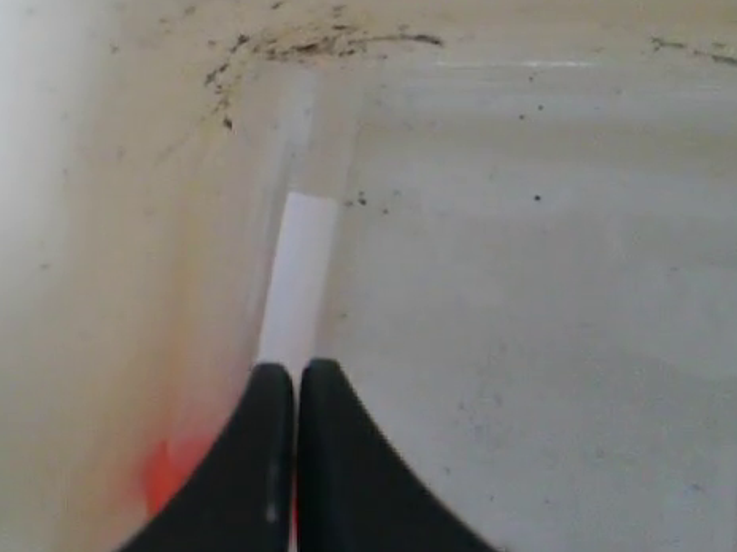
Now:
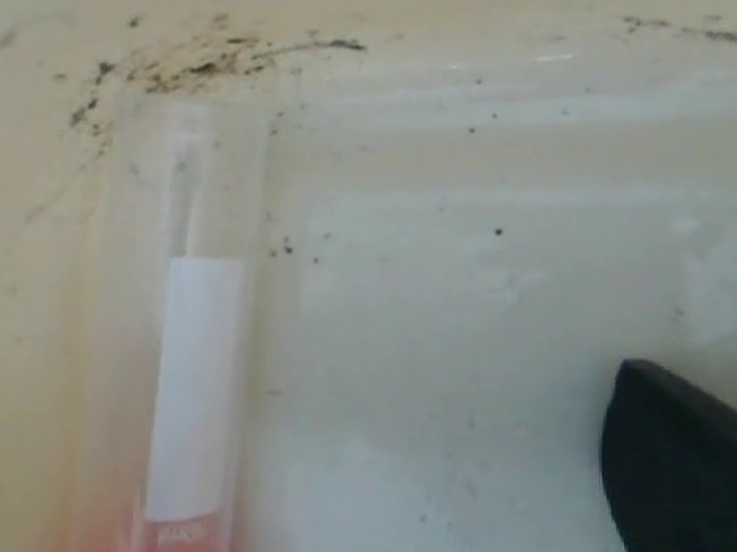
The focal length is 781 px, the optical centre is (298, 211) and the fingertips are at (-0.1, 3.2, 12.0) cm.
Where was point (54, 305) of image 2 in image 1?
[172, 229]
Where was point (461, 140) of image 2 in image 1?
[512, 124]
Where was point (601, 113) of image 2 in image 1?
[626, 110]
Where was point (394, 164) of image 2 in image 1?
[455, 138]
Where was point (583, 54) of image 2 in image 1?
[617, 64]
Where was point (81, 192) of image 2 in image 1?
[198, 140]
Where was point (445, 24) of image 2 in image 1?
[509, 31]
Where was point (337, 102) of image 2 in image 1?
[411, 85]
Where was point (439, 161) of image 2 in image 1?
[492, 139]
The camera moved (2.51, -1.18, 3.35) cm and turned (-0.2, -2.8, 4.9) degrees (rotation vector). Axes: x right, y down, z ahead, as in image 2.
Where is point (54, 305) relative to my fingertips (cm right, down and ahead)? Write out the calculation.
In image 1: (172, 229)
Lens distortion: small
Without the rotation = (172, 229) rotated by (0.2, 2.8, -4.9) degrees = (213, 235)
Parallax in x = 213 − 54 = 159 px
Pixels from centre = 213 − 298 = -85 px
Depth = (focal length × move right − pixels from centre × move ahead) / parallax = (781 × 2.51 − (-85) × 3.35) / 159 = (1960.31 − (-284.75)) / 159 = 2245.06 / 159 = 14.1 cm
Right of the camera = (x − centre x) × depth / focal length = (54 − 298) × 14.1 / 781 = -4.4 cm
Down from the camera = (y − centre y) × depth / focal length = (305 − 211) × 14.1 / 781 = 1.7 cm
From the fingertips = (right, down, depth) − fingertips = (-4.4, 1.7, 14.1) − (-0.1, 3.2, 12.0) = (-4.3, -1.5, 2.1) cm
Between the fingers? no
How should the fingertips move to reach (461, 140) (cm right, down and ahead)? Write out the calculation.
In image 1: (512, 124)
Lens distortion: small
Without the rotation = (512, 124) rotated by (0.2, 2.8, -4.9) degrees = (545, 100)
Parallax in x = 545 − 461 = 84 px
Pixels from centre = 545 − 298 = 247 px
Depth = (focal length × move right − pixels from centre × move ahead) / parallax = (781 × 2.51 − 247 × 3.35) / 84 = (1960.31 − 827.45) / 84 = 1132.86 / 84 = 13.5 cm
Right of the camera = (x − centre x) × depth / focal length = (461 − 298) × 13.5 / 781 = 2.8 cm
Down from the camera = (y − centre y) × depth / focal length = (140 − 211) × 13.5 / 781 = -1.2 cm
From the fingertips = (right, down, depth) − fingertips = (2.8, -1.2, 13.5) − (-0.1, 3.2, 12.0) = (2.9, -4.4, 1.5) cm
Between the fingers? no
